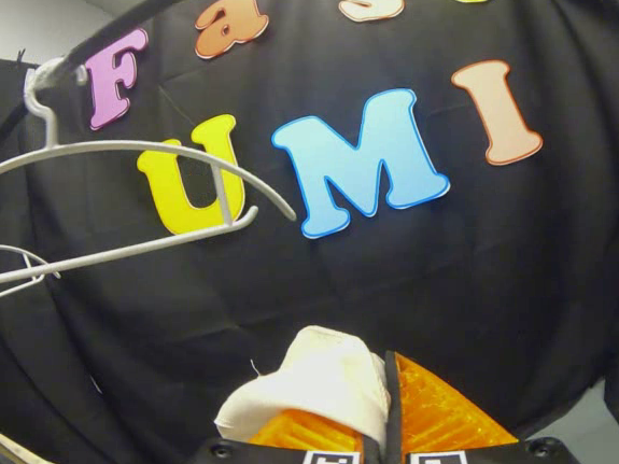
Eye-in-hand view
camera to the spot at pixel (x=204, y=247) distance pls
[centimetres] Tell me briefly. 81.4 centimetres.
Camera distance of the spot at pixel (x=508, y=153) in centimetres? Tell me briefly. The depth is 67.6 centimetres.
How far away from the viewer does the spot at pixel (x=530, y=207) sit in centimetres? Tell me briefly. Depth: 70.4 centimetres.
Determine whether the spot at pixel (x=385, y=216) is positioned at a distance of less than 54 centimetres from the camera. No
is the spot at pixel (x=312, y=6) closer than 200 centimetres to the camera Yes
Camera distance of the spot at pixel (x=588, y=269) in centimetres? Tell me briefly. 67.8 centimetres, roughly.
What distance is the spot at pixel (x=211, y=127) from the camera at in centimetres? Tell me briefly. Its depth is about 79.5 centimetres.
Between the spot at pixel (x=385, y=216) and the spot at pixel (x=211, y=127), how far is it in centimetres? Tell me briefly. That's roughly 49.0 centimetres.
